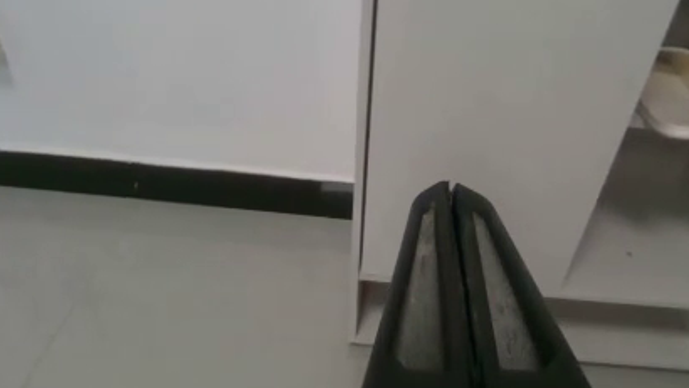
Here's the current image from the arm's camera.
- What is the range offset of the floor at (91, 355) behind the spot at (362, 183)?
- 17.2 centimetres
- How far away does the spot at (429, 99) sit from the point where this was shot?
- 46.2 centimetres
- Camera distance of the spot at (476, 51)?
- 43.3 centimetres
